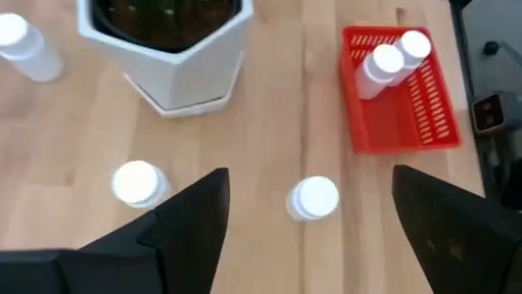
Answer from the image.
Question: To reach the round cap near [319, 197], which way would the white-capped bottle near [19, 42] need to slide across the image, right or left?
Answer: right

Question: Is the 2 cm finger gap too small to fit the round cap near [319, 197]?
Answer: yes

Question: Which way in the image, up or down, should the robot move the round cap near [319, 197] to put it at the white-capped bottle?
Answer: up

